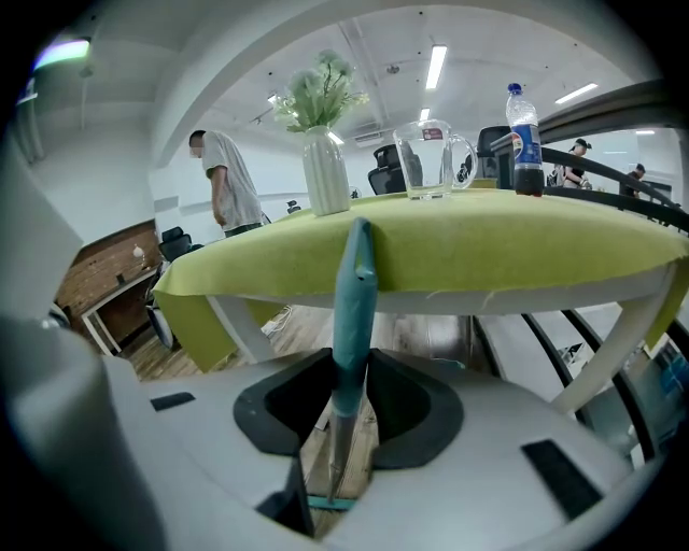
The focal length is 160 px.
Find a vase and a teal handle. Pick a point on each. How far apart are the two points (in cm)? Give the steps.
Vase: at (324, 165), depth: about 19.1 cm
Teal handle: at (357, 280), depth: about 7.9 cm
Offset across the image: about 14.7 cm
Depth offset = 19.1 - 7.9 = 11.2 cm
Straight-line distance = sqrt(offset across the image^2 + depth offset^2) = sqrt(14.7^2 + 11.2^2) = 18.5 cm
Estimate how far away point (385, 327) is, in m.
1.01
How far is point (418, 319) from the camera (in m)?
1.01
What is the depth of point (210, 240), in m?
2.47
